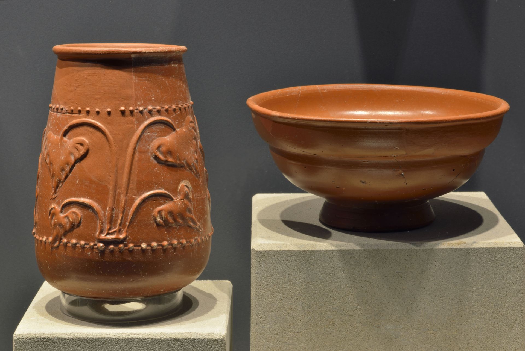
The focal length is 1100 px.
Q: Depth of the clear glass stand seen at (120, 308) from the viewer?
A: Close to 34.7 in.
Q: How far does the clear glass stand seen at (120, 308) extend at its longest?
A: 3.8 in or so.
Q: Determine the length of the bowl foot ring seen at (378, 216).
A: I'd say 3.8 in.
Q: Please tell me the depth of the bowl foot ring seen at (378, 216) as seen from the camera.
A: It's about 36.4 in away.
